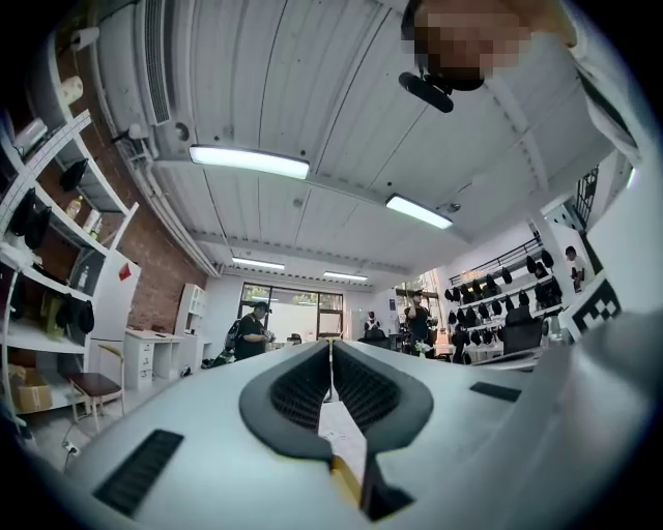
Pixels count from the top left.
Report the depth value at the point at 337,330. around 5.08 meters
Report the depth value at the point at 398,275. around 4.57 meters
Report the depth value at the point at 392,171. around 1.71 meters
